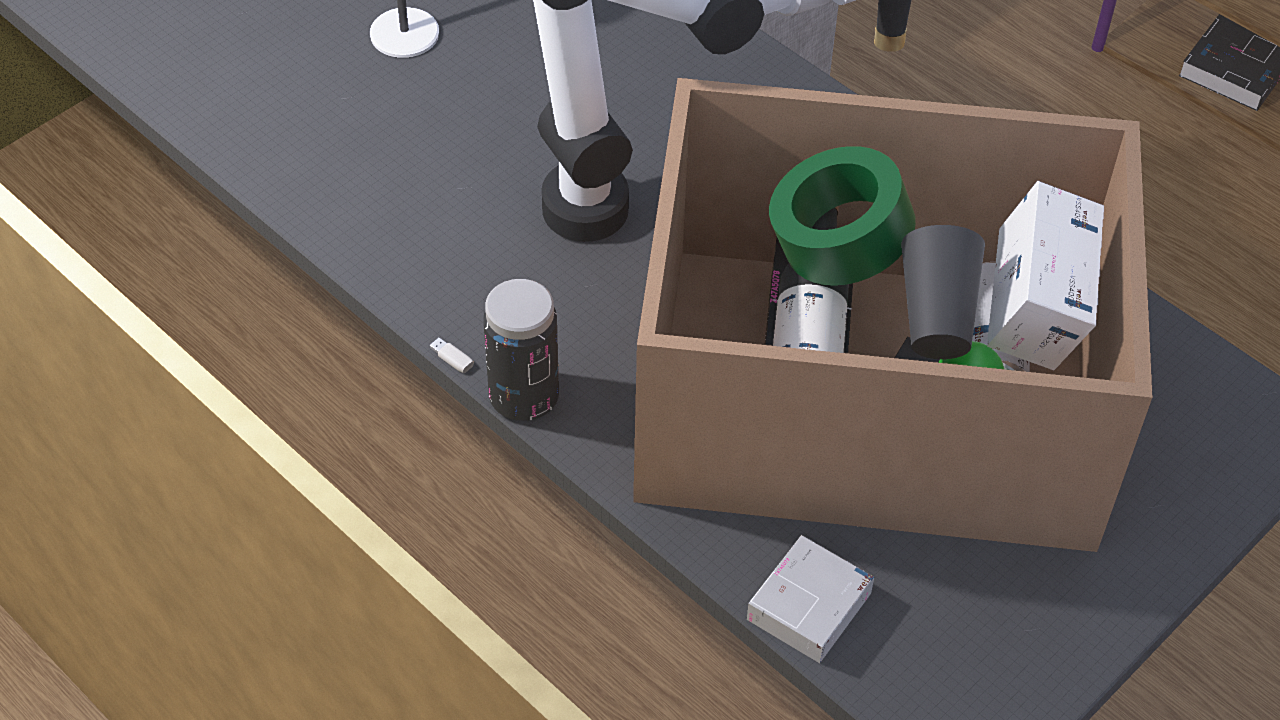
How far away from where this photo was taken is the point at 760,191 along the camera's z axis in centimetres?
184.9

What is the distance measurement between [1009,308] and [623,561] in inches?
44.43

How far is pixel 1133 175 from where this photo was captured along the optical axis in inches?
67.06

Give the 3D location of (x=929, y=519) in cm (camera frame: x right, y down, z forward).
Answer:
(24.7, 13.6, 172.4)

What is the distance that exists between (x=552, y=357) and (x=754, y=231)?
0.846 feet

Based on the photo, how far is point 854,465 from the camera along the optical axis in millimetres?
1675

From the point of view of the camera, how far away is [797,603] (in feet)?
5.459

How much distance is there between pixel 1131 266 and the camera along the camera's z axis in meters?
1.641

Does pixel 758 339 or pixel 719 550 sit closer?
pixel 719 550

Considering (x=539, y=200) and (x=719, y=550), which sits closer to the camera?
(x=719, y=550)

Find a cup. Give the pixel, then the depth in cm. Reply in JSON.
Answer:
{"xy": [942, 288], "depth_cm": 164.2}

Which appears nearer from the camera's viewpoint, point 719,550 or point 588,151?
point 719,550

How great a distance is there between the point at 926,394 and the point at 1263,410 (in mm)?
415

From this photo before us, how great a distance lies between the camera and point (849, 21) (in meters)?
3.343

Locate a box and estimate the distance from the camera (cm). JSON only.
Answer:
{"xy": [810, 598], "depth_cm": 166.7}

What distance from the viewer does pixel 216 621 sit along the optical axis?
1.818m

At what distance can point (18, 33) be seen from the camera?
119.04 inches

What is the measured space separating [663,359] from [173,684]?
804 mm

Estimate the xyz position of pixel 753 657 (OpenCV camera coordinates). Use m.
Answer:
(0.146, 0.383, 2.603)
